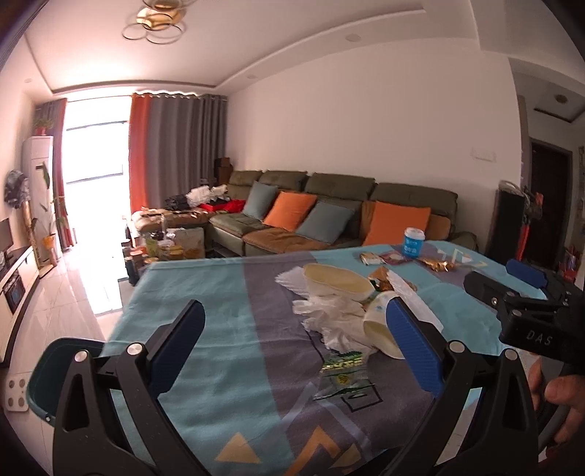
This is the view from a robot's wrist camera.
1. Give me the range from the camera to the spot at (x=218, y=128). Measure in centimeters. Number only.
355.8
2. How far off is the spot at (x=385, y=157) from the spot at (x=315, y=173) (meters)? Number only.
0.740
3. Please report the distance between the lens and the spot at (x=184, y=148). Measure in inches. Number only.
127.7
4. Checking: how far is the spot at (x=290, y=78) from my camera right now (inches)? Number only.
94.7
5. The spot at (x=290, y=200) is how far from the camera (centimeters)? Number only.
210.9
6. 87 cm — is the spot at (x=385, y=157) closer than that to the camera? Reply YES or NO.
NO
